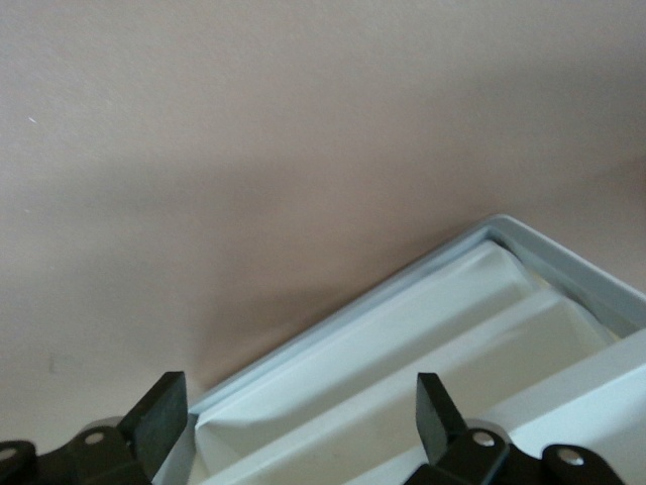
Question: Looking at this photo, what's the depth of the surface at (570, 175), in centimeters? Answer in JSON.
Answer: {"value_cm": 26}

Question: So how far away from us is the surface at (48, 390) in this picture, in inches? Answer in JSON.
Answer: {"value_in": 12}

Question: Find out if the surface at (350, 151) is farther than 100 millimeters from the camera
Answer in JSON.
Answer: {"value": true}

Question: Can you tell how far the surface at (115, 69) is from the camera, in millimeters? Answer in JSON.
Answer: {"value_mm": 221}

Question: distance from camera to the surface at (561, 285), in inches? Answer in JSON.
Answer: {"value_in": 8}

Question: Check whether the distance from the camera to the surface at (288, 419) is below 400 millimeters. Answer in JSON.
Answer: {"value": true}

